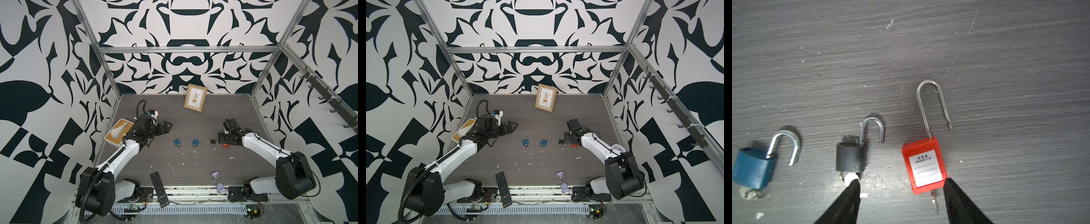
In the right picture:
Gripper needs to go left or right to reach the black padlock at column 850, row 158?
left
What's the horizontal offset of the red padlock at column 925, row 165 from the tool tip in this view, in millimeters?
right by 24 mm
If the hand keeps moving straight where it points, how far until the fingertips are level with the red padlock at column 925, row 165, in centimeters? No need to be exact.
3 cm
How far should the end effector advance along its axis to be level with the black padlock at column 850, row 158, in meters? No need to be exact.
0.04 m
